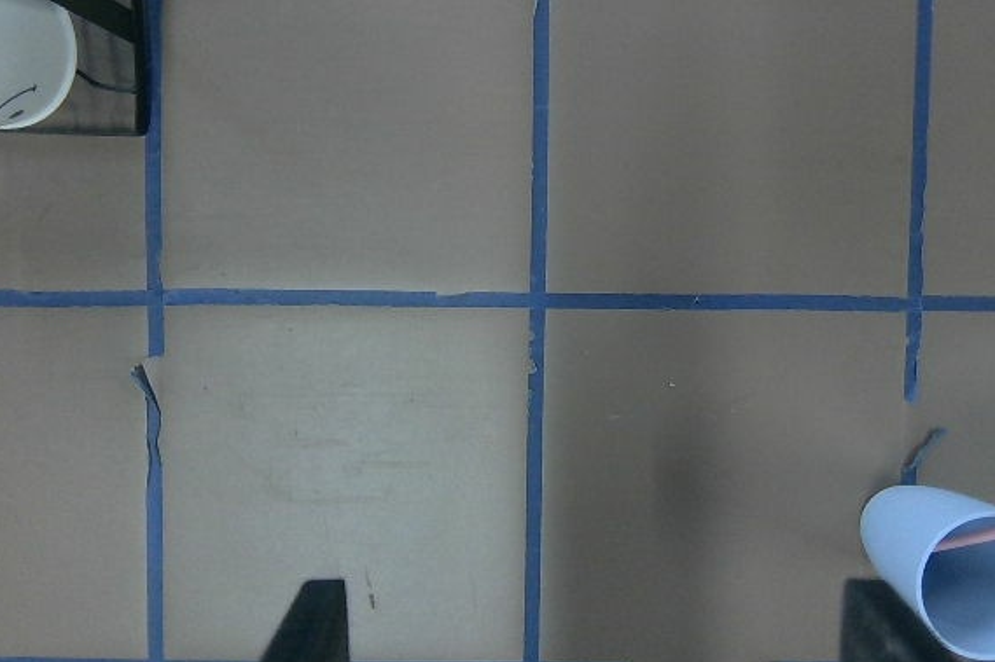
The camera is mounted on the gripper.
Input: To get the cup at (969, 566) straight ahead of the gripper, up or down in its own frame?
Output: In the end effector's frame, the vertical direction toward the cup at (969, 566) is down.
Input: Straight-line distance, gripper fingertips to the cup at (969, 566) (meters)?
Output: From the fingertips, the distance to the cup at (969, 566) comes to 0.42 metres.
